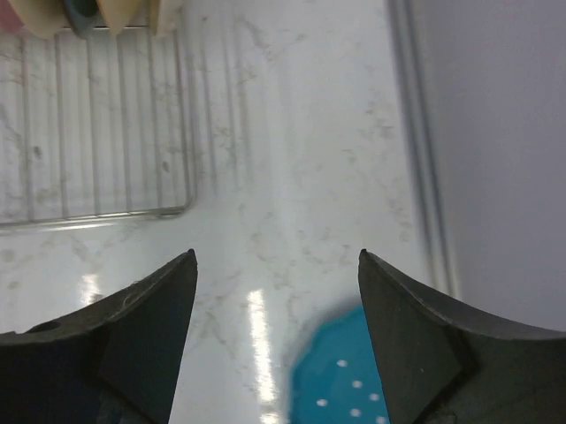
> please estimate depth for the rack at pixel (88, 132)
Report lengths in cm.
35.5 centimeters
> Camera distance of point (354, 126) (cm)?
39.0 centimeters
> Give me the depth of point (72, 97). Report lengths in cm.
35.6 centimeters
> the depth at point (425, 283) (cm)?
38.7 centimeters
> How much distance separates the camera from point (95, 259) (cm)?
34.7 centimeters
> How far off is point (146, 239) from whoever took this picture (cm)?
35.4 centimeters
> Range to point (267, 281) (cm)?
36.6 centimeters
